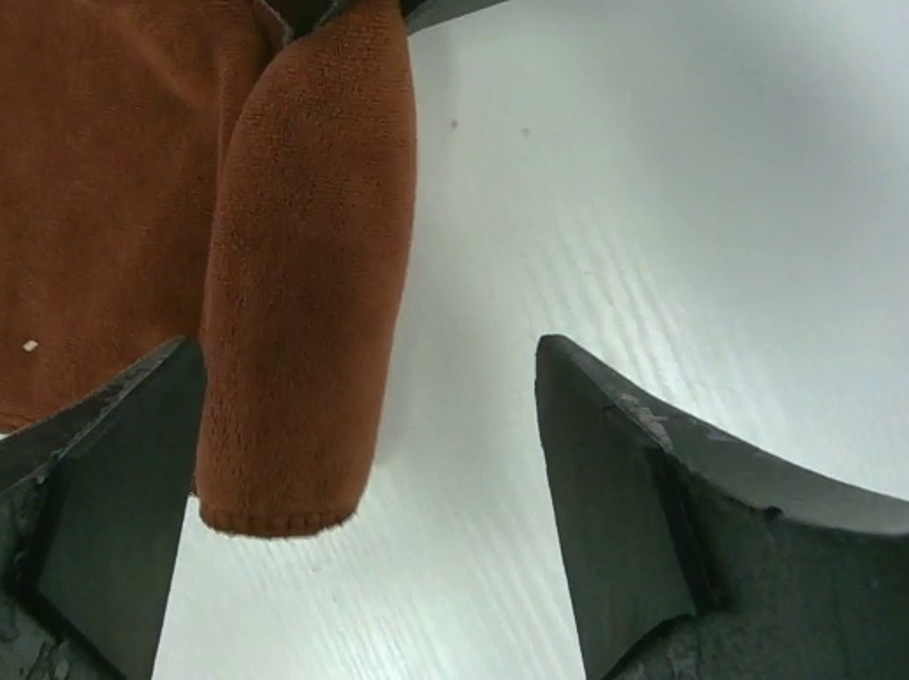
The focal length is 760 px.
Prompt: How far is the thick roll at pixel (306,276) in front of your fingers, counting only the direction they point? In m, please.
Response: 0.029 metres

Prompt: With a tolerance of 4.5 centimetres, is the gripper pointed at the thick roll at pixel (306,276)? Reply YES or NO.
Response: YES

